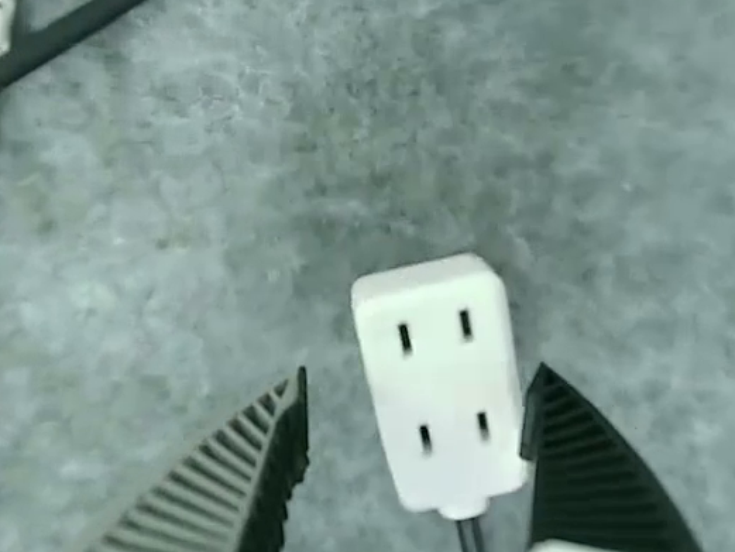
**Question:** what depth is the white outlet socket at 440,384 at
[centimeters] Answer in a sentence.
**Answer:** Relative to the camera, the white outlet socket at 440,384 sits at a depth of 13.0 centimeters.

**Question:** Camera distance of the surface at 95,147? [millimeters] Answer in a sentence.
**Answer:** The camera sees the surface at 95,147 at a depth of 128 millimeters.

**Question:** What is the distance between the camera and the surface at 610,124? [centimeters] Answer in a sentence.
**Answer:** The z-distance from the camera to the surface at 610,124 is 13.6 centimeters.

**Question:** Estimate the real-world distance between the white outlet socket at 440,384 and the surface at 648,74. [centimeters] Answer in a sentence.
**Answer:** The Euclidean distance from the white outlet socket at 440,384 to the surface at 648,74 measures 7.8 centimeters.

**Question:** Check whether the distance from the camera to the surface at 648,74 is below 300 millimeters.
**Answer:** Yes.

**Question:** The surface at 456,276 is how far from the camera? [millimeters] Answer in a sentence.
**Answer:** Along the camera's viewing axis, the surface at 456,276 is 126 millimeters out.

